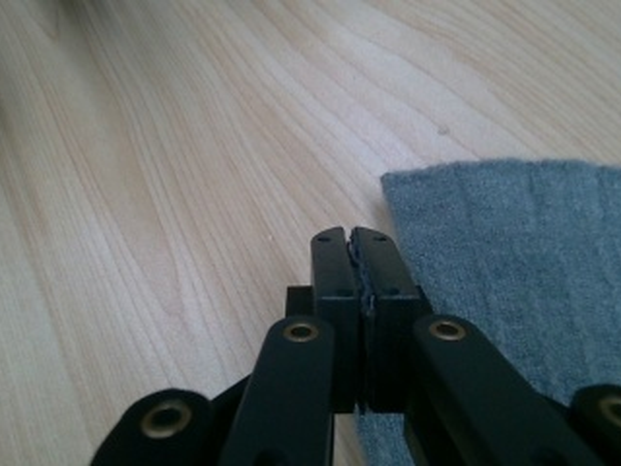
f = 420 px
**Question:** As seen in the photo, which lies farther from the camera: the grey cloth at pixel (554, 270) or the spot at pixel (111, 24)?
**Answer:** That would be the spot at pixel (111, 24).

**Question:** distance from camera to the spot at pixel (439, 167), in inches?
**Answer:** It's roughly 5.6 in from the lens.

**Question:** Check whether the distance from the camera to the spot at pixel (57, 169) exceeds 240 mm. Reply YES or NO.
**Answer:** NO

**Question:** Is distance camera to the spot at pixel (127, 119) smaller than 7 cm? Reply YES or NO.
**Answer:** NO

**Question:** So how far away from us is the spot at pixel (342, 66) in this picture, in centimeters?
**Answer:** 16.7 cm.

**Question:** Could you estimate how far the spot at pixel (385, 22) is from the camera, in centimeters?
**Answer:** Roughly 17.4 cm from the viewpoint.

